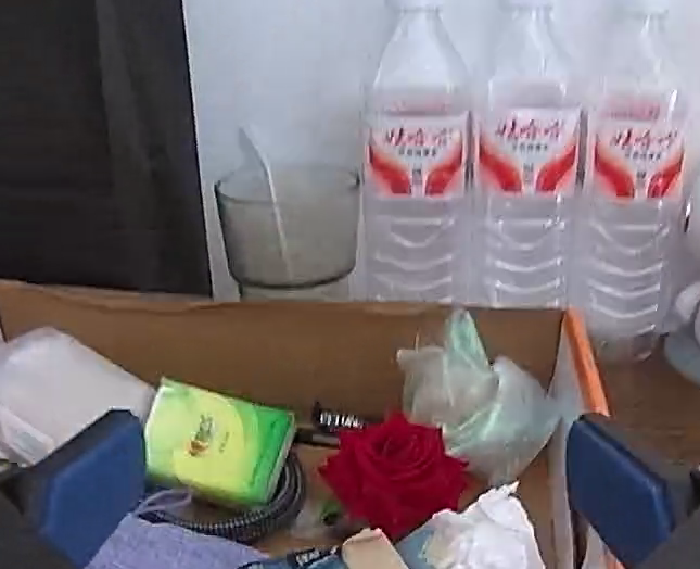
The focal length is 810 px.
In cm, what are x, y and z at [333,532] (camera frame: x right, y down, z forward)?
(-0.7, 10.9, 34.3)

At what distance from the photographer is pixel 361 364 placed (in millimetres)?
412

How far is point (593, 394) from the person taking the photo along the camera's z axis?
1.041ft

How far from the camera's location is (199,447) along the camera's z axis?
1.155 ft

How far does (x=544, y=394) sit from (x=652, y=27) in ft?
0.69

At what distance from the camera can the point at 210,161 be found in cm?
52.0

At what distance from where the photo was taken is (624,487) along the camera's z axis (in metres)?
0.11

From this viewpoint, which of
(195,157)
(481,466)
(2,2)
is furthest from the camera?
(195,157)

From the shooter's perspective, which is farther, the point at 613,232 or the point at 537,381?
the point at 613,232

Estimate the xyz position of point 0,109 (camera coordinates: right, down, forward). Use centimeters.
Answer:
(-19.3, -9.4, 40.8)

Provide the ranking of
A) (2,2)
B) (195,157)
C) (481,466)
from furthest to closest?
(195,157) > (2,2) > (481,466)

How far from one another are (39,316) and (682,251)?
0.38 meters

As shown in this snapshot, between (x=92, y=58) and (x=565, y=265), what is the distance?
0.935 ft

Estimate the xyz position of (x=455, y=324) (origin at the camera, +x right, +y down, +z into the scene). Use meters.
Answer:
(0.049, 0.019, 0.373)

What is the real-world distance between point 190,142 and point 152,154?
5.9cm

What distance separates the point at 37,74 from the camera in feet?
1.29

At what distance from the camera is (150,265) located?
45.1 cm

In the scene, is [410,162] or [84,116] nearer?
[84,116]

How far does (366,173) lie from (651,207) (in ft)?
0.53

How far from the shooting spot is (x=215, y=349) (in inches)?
16.66

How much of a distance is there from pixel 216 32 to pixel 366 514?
1.020 feet

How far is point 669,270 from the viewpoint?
1.481 ft
